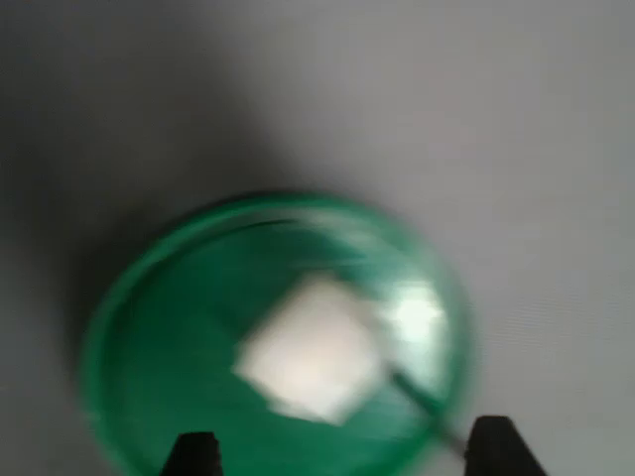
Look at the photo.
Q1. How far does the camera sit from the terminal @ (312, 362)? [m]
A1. 0.15 meters

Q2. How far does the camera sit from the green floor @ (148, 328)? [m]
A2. 0.15 meters

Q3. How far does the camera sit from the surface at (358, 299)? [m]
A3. 0.15 meters

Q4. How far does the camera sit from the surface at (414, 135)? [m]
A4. 0.14 meters

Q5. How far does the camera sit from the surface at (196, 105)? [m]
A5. 0.13 meters

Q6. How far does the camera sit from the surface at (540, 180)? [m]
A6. 0.15 meters

